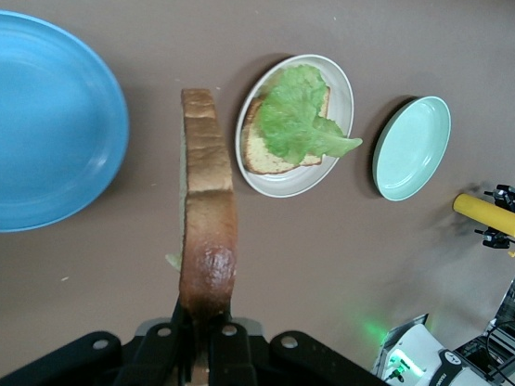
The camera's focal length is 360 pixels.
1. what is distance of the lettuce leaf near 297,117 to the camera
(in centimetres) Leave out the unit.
45.8
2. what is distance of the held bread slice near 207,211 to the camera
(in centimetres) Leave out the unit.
12.4
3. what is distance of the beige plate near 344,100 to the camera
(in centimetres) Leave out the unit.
54.2
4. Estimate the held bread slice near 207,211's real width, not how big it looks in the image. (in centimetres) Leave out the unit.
1.8
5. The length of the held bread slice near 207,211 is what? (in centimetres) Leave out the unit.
9.8
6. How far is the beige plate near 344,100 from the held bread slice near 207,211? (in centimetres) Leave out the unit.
47.2
